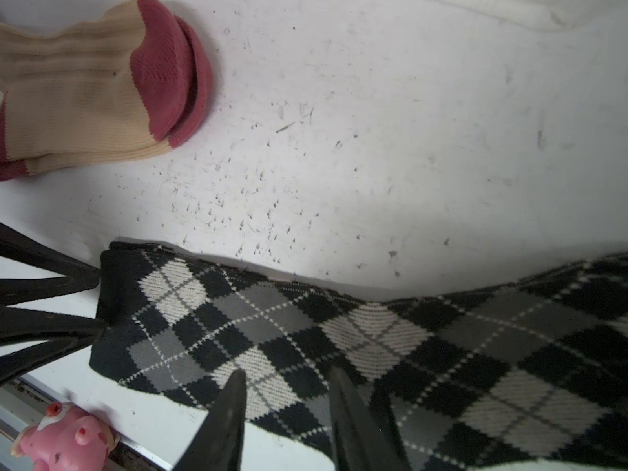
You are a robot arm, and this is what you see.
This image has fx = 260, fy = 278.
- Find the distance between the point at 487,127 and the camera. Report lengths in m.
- Approximately 0.131 m.
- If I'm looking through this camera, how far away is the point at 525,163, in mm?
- Approximately 130 mm.
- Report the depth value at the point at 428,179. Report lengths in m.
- Approximately 0.135 m.
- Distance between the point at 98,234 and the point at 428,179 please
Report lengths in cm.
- Approximately 20.5 cm.
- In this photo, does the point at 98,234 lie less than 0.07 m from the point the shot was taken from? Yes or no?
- No.
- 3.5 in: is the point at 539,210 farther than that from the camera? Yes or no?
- Yes.
